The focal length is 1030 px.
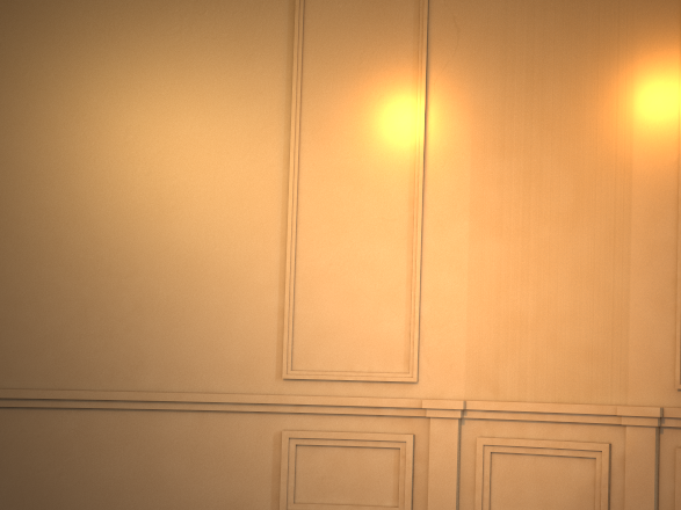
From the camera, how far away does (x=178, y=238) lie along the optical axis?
5.48 meters

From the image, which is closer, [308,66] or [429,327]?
[429,327]

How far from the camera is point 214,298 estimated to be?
5.45 m

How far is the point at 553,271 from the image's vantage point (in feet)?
16.3

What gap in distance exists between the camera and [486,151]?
5211mm

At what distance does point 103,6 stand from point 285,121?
3.53ft

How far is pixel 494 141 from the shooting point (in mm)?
5196

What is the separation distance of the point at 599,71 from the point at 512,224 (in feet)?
2.80

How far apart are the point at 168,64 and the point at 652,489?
3.25 meters

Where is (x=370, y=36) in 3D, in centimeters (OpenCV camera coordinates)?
(16, -114, 550)

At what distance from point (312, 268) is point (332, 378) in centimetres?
58

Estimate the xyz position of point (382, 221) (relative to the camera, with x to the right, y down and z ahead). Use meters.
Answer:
(0.22, -0.17, 5.36)

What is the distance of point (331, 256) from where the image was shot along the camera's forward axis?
17.7ft

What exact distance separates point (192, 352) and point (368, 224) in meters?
1.12

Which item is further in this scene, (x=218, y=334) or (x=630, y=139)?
(x=218, y=334)

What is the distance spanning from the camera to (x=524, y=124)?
5.14 m

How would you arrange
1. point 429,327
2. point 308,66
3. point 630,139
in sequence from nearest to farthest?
point 630,139
point 429,327
point 308,66

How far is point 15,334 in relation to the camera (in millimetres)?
5313

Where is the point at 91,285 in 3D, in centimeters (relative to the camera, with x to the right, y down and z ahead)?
(-125, 16, 541)

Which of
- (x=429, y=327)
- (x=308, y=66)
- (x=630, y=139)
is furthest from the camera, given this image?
(x=308, y=66)

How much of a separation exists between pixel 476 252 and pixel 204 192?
145 centimetres

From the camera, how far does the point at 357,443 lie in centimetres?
523

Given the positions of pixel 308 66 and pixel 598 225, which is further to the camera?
pixel 308 66
